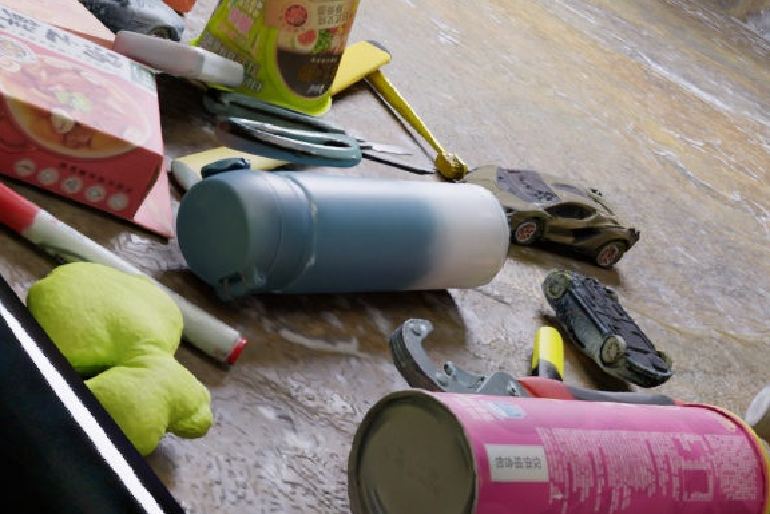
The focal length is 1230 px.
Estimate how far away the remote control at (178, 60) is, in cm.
75.8
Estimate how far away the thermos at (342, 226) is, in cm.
65.8
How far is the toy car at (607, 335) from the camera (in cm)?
75.9
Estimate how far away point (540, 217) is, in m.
0.887
